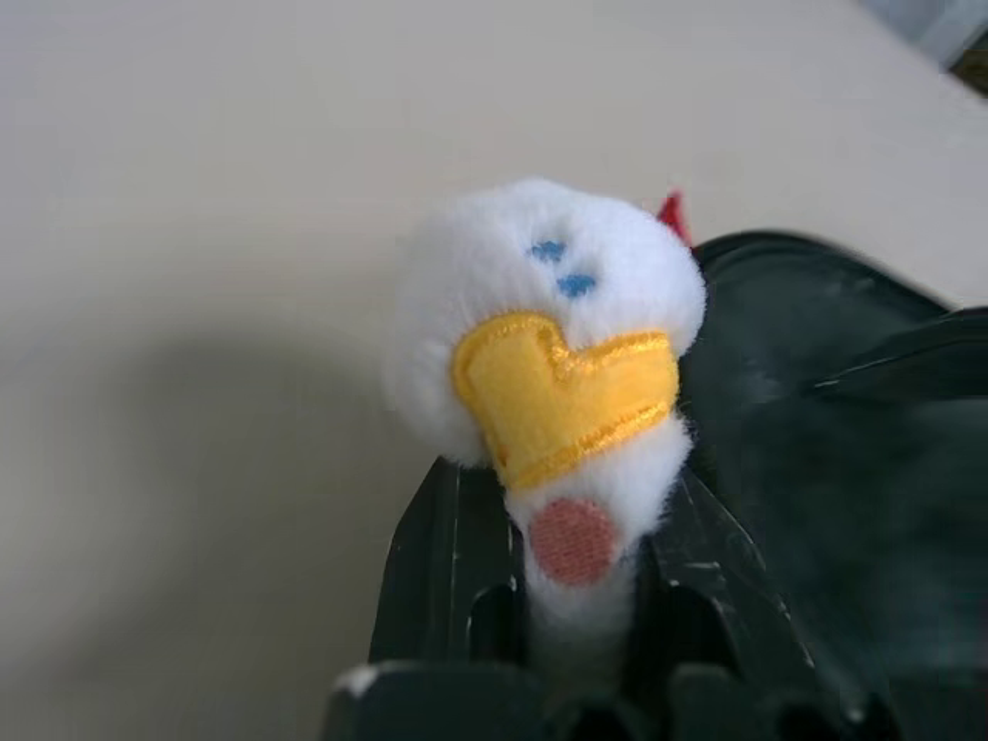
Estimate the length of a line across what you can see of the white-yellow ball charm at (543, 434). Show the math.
Real span ≈ 3.3 cm
Edges: (406, 420), (687, 450)
Span in pixels = sqrt((687 - 406)^2 + (450 - 420)^2) = 283 px
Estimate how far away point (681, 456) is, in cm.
7.0
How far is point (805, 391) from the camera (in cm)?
15.2
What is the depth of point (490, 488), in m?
0.07
